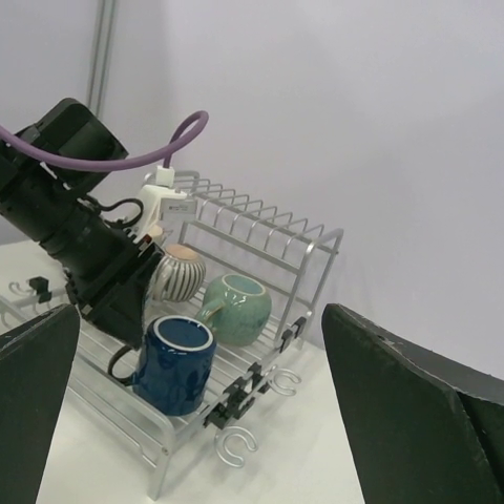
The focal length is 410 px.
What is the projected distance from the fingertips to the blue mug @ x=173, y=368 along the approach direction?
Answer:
11.5 centimetres along the approach axis.
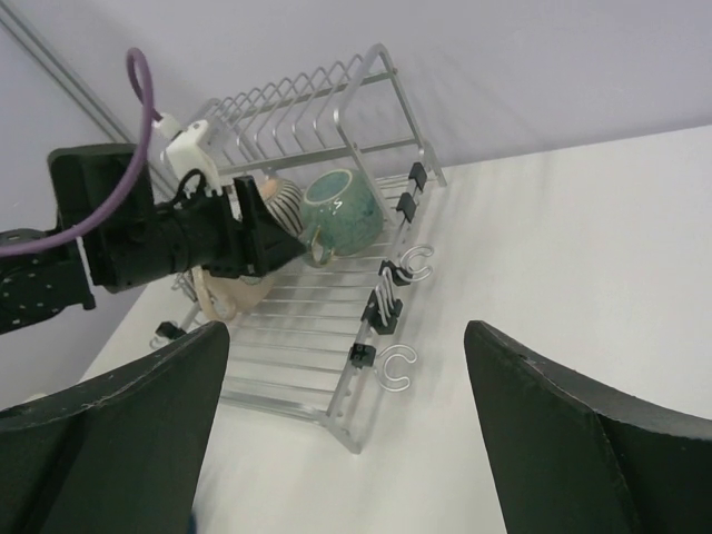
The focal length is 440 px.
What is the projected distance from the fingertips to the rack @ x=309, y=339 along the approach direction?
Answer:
22.4 centimetres along the approach axis.
